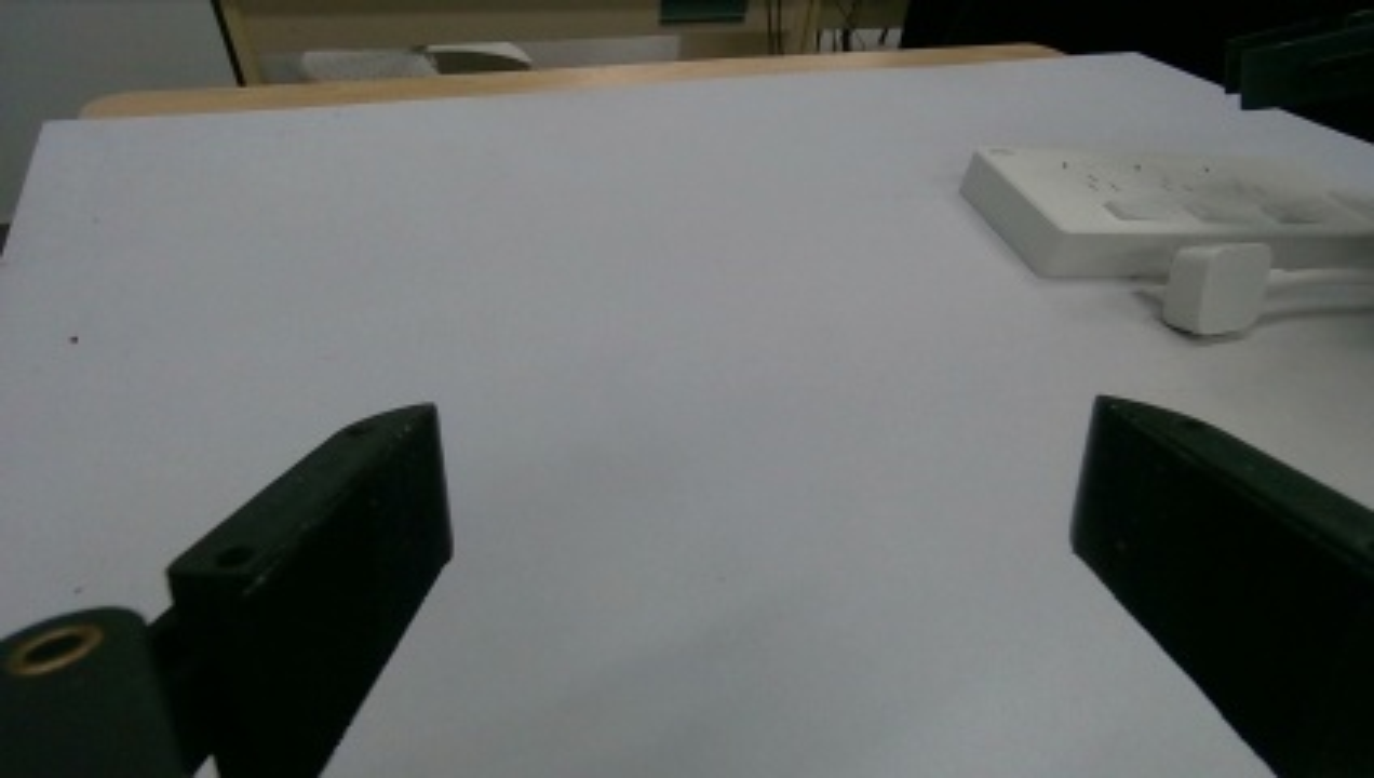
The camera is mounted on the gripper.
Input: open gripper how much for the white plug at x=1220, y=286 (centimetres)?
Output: 3.9 centimetres
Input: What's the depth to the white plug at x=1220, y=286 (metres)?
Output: 0.282 metres
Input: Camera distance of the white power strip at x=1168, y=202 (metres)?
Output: 0.335 metres
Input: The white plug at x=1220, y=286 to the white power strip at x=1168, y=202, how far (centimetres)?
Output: 7.3 centimetres
